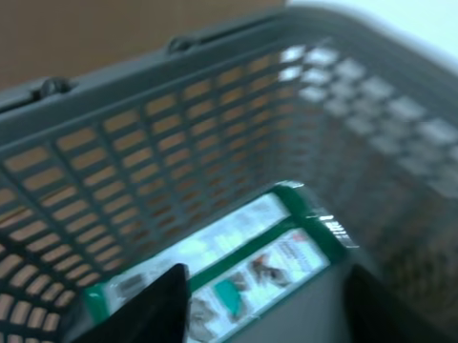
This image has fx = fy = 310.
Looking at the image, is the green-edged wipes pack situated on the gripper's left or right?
left
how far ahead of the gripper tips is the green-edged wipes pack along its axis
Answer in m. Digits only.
0.238
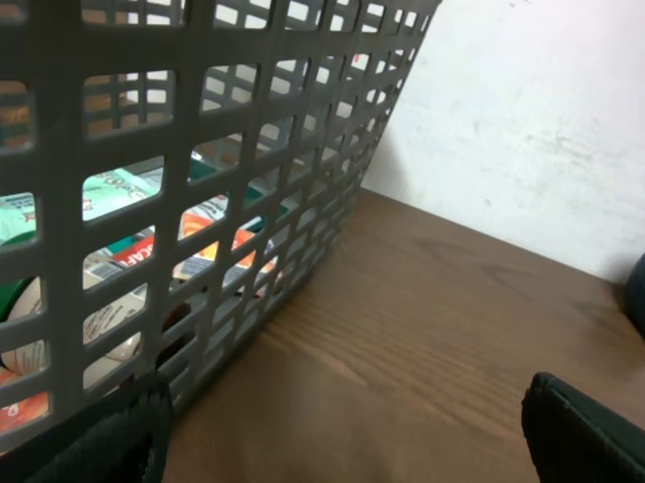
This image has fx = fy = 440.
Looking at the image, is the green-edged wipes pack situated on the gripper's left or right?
left
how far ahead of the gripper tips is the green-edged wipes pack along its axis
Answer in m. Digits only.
0.195
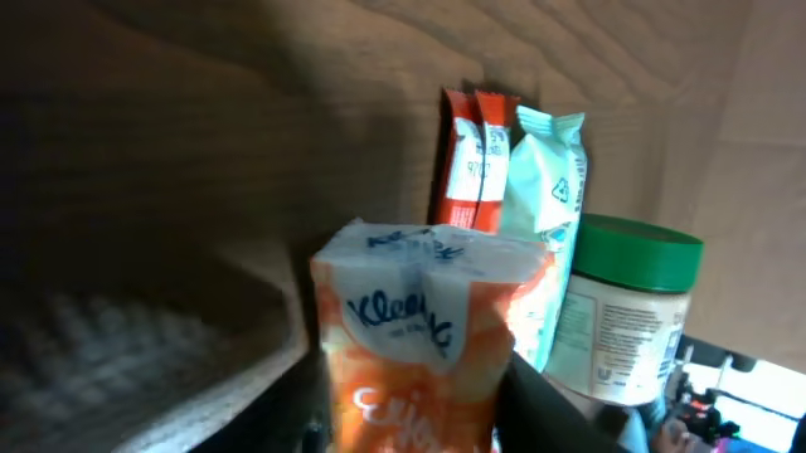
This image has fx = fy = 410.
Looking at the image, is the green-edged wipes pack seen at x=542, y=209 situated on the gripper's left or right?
right
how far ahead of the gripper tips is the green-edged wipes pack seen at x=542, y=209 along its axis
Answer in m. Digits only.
0.061
